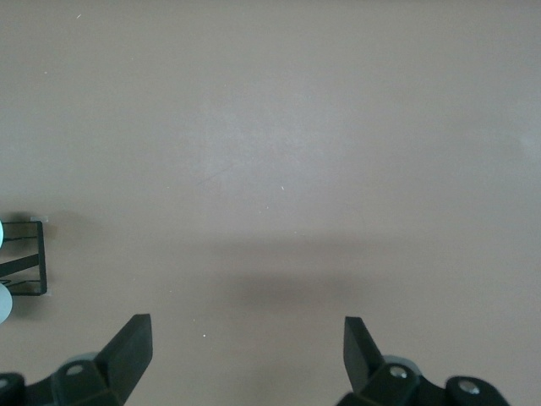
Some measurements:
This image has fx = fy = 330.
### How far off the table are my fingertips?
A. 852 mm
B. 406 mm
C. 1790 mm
B. 406 mm

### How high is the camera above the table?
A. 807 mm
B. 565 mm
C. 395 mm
B. 565 mm

